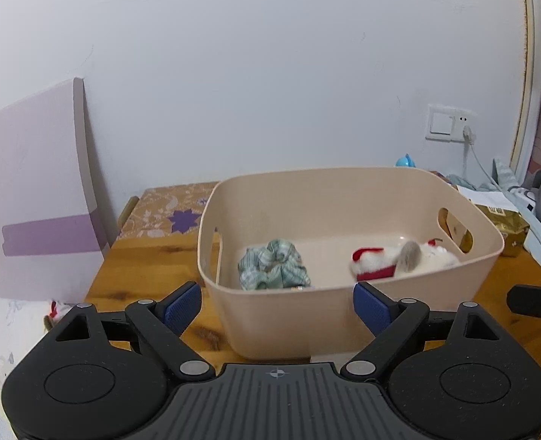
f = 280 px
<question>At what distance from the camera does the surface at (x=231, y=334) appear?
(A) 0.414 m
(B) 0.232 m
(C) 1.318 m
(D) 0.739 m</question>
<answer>B</answer>
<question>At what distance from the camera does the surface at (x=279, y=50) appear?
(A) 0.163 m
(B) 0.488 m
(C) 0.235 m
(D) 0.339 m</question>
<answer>B</answer>
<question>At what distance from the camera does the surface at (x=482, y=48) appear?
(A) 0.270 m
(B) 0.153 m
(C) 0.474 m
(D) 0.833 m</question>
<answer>C</answer>
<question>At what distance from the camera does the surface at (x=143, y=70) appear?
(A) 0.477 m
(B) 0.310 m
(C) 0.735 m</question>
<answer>A</answer>
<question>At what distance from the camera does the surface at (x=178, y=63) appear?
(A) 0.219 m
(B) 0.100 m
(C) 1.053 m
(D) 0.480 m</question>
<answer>D</answer>
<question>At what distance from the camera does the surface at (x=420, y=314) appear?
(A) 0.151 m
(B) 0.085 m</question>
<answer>B</answer>
